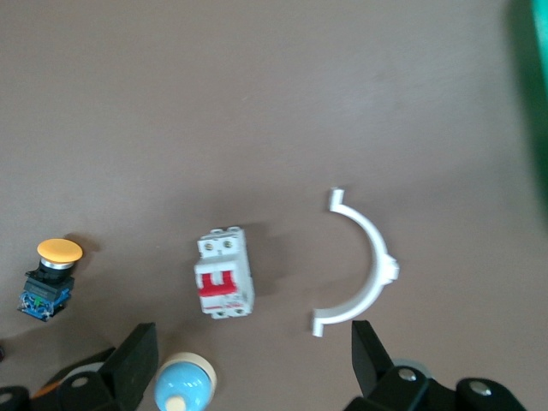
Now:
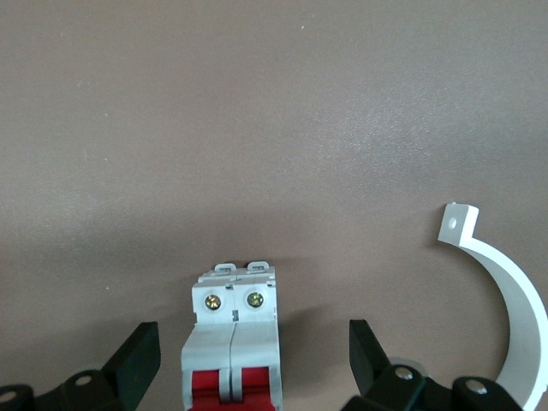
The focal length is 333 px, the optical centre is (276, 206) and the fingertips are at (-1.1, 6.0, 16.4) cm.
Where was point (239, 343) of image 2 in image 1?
[220, 261]
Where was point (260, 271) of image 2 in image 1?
[234, 231]
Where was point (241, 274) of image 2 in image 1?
[223, 233]
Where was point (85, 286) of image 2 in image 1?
[147, 244]
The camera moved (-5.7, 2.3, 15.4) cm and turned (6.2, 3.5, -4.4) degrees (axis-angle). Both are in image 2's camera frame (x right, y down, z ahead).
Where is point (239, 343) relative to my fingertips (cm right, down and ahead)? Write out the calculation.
Same point in image 1: (220, 261)
Lens distortion: small
Without the rotation = (220, 261) rotated by (-6.2, -3.5, 4.4) degrees = (192, 294)
Disparity in y = 294 - 343 = -49 px
Pixels from centre = 294 - 206 = 88 px
Depth = (focal length × move down - pixels from centre × move ahead) / disparity = (333 × 2.3 - 88 × 15.4) / (-49) = (765.9 - 1355.2) / (-49) = -589.3 / (-49) = 12.0 cm
Right of the camera = (x - centre x) × depth / focal length = (239 - 276) × 12.0 / 333 = -1.3 cm
Down from the camera = (y - centre y) × depth / focal length = (343 - 206) × 12.0 / 333 = 4.9 cm
Offset = (right, down, depth) - fingertips = (-1.3, 4.9, 12.0) - (-1.1, 6.0, 16.4) = (-0.2, -1.1, -4.4) cm
Between the fingers? maybe
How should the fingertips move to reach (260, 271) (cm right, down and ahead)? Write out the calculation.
Same point in image 1: (234, 231)
Lens distortion: small
Without the rotation = (234, 231) rotated by (-6.2, -3.5, 4.4) degrees = (209, 264)
Disparity in x = 209 - 260 = -51 px
Pixels from centre = 209 - 276 = -67 px
Depth = (focal length × move right - pixels from centre × move ahead) / disparity = (333 × (-5.7) - (-67) × 15.4) / (-51) = (-1898.1 - (-1031.8)) / (-51) = -866.3 / (-51) = 17.0 cm
Right of the camera = (x - centre x) × depth / focal length = (260 - 276) × 17.0 / 333 = -0.8 cm
Down from the camera = (y - centre y) × depth / focal length = (271 - 206) × 17.0 / 333 = 3.3 cm
Offset = (right, down, depth) - fingertips = (-0.8, 3.3, 17.0) - (-1.1, 6.0, 16.4) = (0.3, -2.7, 0.6) cm
Between the fingers? no
